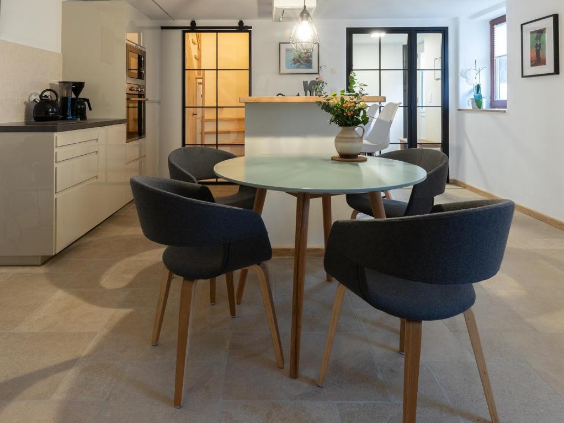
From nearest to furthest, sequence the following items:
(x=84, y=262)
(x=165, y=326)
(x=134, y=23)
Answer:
(x=165, y=326), (x=84, y=262), (x=134, y=23)

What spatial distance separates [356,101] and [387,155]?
825mm

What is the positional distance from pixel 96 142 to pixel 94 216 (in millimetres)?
647

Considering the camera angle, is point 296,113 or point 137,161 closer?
point 296,113

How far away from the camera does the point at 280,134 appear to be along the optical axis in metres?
3.55

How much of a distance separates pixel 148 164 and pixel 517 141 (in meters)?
4.43

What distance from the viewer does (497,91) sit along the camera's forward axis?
6.49 m

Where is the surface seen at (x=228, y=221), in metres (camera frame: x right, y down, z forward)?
(-0.19, 0.04, 1.66)

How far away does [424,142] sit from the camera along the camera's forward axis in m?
7.18

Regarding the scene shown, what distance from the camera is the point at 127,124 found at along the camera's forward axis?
17.2 ft

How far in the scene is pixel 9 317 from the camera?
7.95 ft

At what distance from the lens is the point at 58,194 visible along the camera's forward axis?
338 centimetres

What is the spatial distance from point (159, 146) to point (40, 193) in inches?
156

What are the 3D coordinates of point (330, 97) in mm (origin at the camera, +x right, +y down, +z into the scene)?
(254, -600, 2533)

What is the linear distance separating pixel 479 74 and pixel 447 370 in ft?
19.0

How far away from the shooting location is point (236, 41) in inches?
280

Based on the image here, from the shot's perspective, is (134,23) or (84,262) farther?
(134,23)

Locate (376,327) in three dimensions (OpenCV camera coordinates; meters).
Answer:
(0.46, 0.57, 2.34)

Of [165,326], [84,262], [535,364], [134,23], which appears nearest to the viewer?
[535,364]

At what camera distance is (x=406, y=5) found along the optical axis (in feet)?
20.4

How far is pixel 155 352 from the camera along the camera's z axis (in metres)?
2.07

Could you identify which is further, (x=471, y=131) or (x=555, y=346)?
(x=471, y=131)

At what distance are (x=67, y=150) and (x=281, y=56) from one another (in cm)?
429
